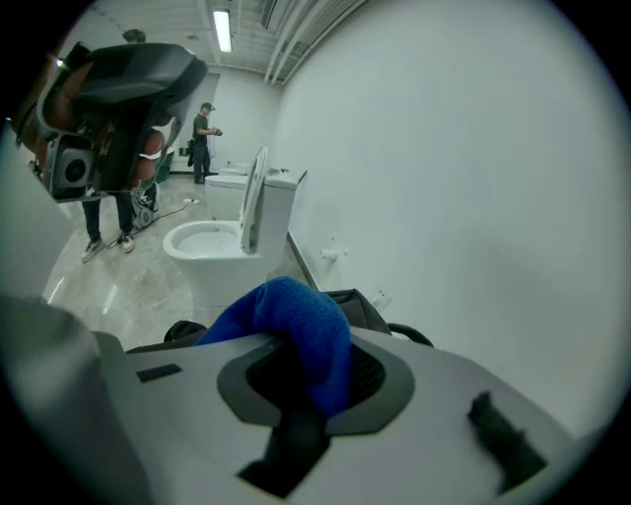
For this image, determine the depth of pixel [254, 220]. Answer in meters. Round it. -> roughly 0.67 m
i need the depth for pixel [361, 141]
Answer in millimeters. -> roughly 603 mm
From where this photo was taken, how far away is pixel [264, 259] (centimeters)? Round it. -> roughly 79 cm
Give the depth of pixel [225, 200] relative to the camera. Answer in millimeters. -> roughly 1320 mm
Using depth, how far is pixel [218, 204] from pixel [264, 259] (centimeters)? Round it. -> roughly 106 cm
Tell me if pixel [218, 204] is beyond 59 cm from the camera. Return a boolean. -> true
